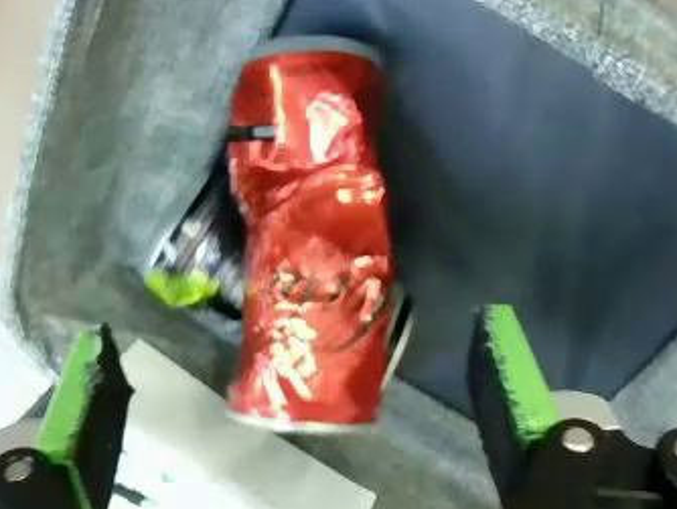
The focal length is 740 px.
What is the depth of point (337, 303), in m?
0.226
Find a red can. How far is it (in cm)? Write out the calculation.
Pixel: (307, 98)
Endpoints: (308, 41), (311, 430)
Size in the image = √((311 - 308)² + (430 - 41)²) = 389 px
Physical size ≈ 12.8 cm
Depth = focal length × physical size / size in the image = 740 × 12.8 / 389 = 24.3 cm
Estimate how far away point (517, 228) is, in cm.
27.9
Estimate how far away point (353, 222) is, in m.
0.227
